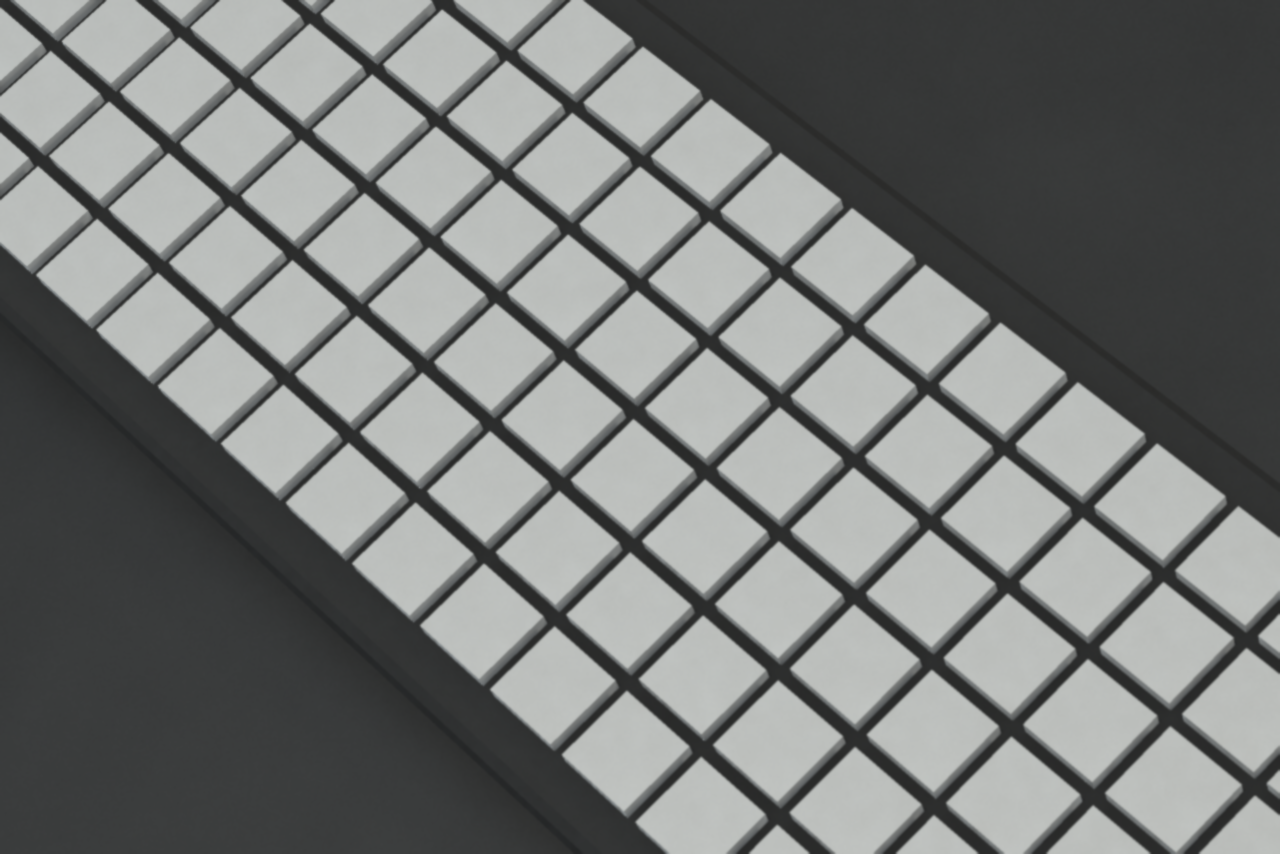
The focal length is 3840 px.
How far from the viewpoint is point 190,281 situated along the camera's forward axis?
0.73 metres

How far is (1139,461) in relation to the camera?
670 millimetres

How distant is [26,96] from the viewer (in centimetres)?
76.0

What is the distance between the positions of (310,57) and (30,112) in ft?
0.19

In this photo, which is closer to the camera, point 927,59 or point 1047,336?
point 1047,336

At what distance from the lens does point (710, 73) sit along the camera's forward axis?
73.1 centimetres

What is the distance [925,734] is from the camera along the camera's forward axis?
2.149ft

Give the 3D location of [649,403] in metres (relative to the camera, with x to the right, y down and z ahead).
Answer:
(0.002, -0.004, 0.700)

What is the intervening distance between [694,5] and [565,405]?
0.10m

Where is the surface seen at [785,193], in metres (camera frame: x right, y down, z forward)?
(0.027, -0.043, 0.711)

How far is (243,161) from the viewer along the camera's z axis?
2.432 feet

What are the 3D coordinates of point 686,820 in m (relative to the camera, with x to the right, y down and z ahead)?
(0.008, 0.067, 0.657)

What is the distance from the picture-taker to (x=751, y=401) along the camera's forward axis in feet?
2.27

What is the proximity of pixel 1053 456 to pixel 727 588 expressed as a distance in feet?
0.20

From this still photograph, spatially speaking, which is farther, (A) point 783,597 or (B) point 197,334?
(B) point 197,334

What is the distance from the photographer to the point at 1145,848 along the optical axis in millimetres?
640

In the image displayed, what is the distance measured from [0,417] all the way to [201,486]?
0.183ft

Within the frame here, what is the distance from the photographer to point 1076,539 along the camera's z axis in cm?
66.6
